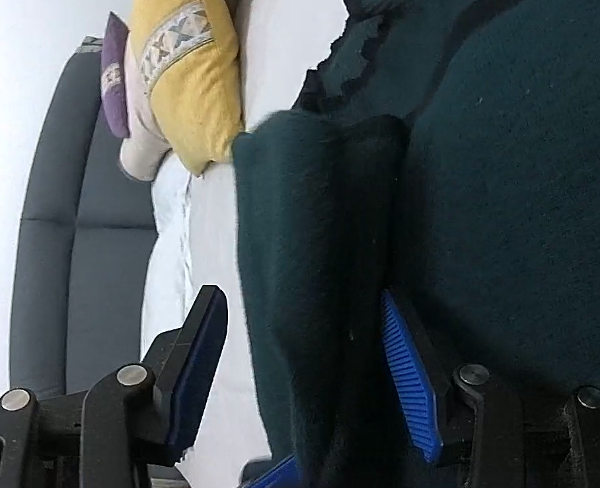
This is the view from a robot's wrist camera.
> Who's farther from the camera here, the spot at pixel (203, 244) or the spot at pixel (234, 123)?
spot at pixel (203, 244)
> Of the spot at pixel (34, 79) and the spot at pixel (102, 422), which has the smaller depth?
spot at pixel (102, 422)
> does the spot at pixel (102, 282) exceed 3000mm in distance from the camera
(Y/N)
N
> Is the spot at pixel (195, 25) in front of the spot at pixel (174, 375), as seen from the camera? (Y/N)
N
